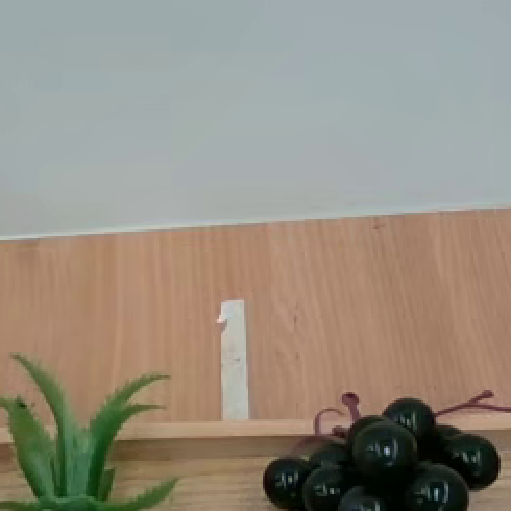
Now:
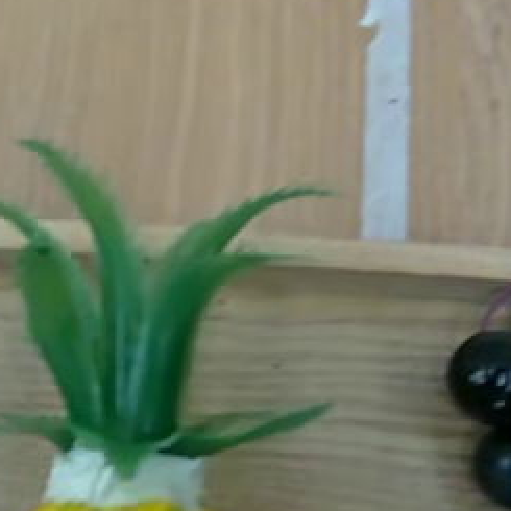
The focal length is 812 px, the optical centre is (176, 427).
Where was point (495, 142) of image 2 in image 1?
[299, 376]
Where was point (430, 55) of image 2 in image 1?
[258, 334]
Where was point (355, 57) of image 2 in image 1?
[214, 338]
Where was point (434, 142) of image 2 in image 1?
[263, 379]
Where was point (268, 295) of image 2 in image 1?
[164, 463]
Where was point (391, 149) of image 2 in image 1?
[237, 384]
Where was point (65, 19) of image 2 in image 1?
[43, 333]
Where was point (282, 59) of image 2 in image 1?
[171, 343]
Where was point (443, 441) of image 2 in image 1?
out of view
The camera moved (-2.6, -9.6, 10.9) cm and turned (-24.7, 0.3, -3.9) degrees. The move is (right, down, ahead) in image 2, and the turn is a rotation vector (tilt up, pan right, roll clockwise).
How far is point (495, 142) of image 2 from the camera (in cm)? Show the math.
Match in image 1: (299, 376)
Lens distortion: small
With the camera's turn undone = (299, 376) rotated by (24.7, -0.3, 3.9) degrees = (327, 1)
Disparity in x = 327 − 495 = -168 px
Pixels from centre = 327 − 176 = 151 px
Depth = (focal length × move right − pixels from centre × move ahead) ÷ disparity = (812 × (-2.6) − 151 × 10.9) ÷ (-168) = (-2111.2 − 1645.9) ÷ (-168) = -3757.1 ÷ (-168) = 22.4 cm
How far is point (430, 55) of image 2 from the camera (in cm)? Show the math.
Match in image 1: (258, 334)
Lens distortion: small
With the camera's turn undone = (258, 334) rotated by (24.7, -0.3, 3.9) degrees = (287, -58)
Disparity in x = 287 − 430 = -143 px
Pixels from centre = 287 − 176 = 111 px
Depth = (focal length × move right − pixels from centre × move ahead) ÷ disparity = (812 × (-2.6) − 111 × 10.9) ÷ (-143) = (-2111.2 − 1209.9) ÷ (-143) = -3321.1 ÷ (-143) = 23.2 cm
